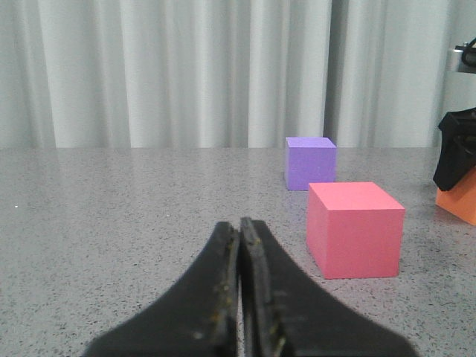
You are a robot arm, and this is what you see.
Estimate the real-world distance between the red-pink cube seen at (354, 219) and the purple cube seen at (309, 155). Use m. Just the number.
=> 0.198
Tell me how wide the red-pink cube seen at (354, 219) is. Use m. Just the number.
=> 0.083
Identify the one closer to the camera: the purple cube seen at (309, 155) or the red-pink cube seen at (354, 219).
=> red-pink cube
